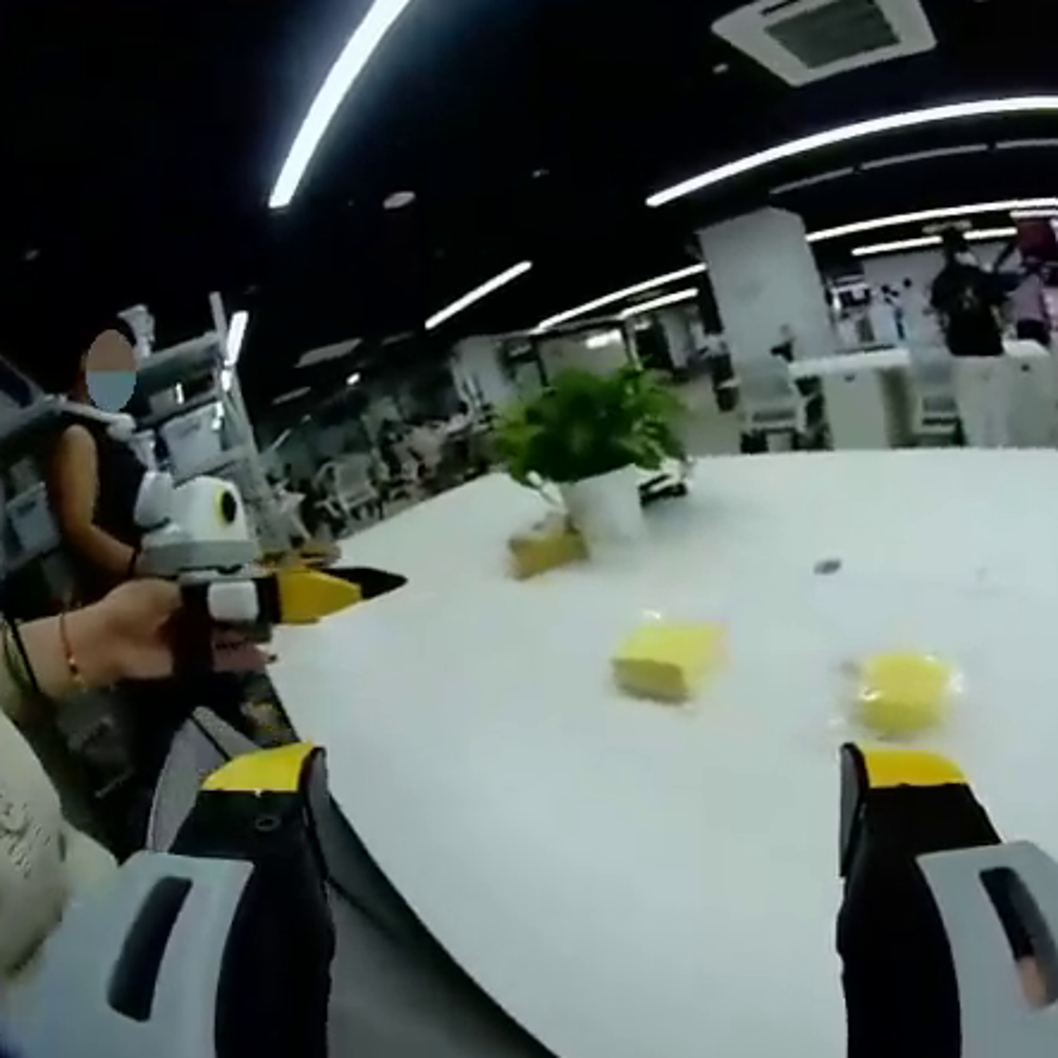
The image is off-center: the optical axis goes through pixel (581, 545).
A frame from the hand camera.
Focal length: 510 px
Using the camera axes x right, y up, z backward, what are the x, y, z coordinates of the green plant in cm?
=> (1.6, 17.8, -84.5)
